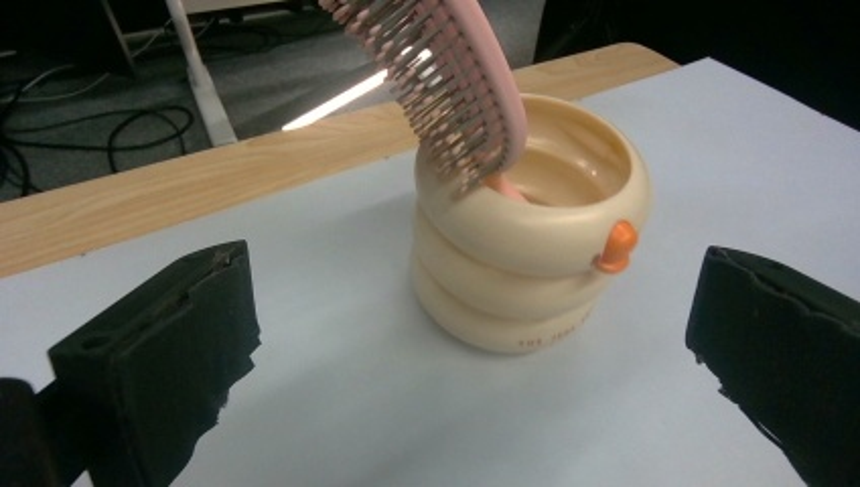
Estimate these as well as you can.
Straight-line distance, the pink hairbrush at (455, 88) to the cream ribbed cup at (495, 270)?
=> 3.1 inches
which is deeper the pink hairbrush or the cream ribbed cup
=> the cream ribbed cup
